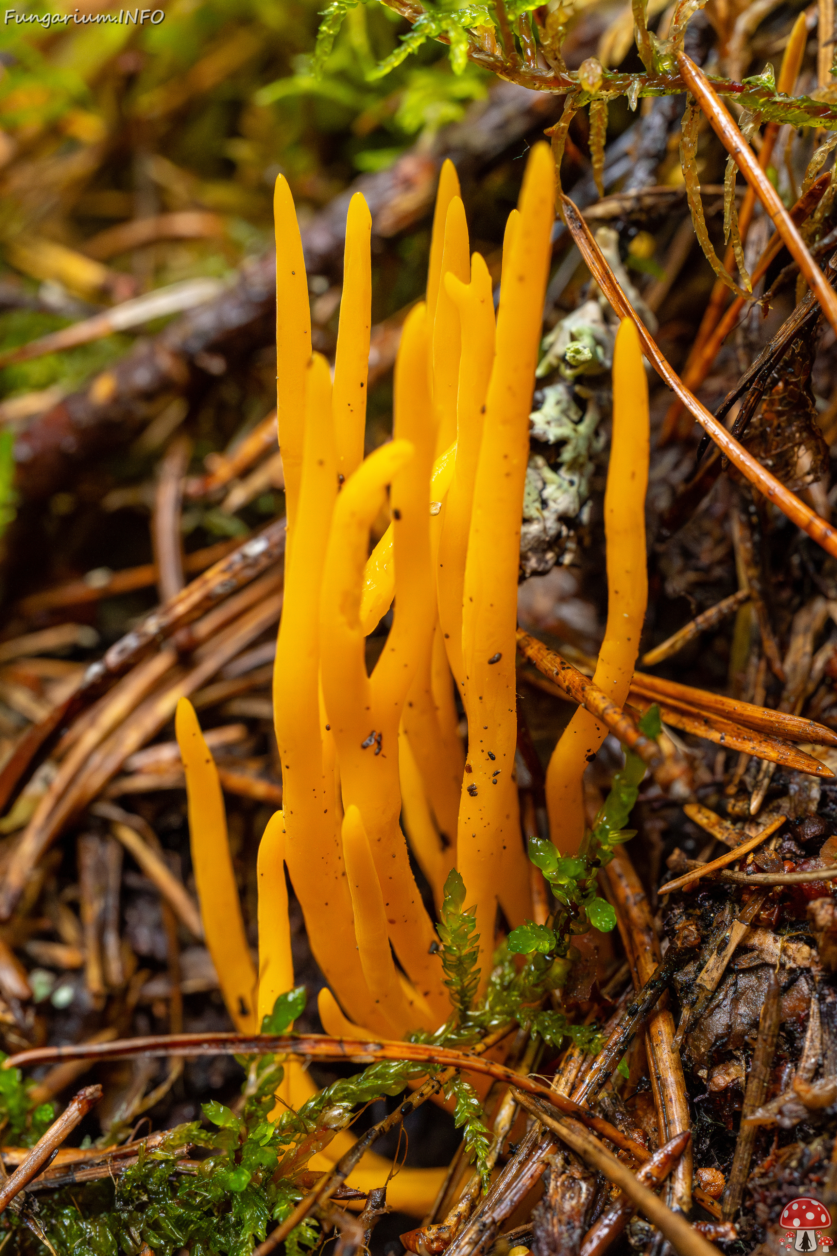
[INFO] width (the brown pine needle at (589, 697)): 0.2 cm
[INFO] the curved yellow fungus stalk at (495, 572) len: 5.7 cm
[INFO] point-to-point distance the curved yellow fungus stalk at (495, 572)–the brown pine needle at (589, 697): 1.3 cm
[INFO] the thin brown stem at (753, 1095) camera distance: 6.9 cm
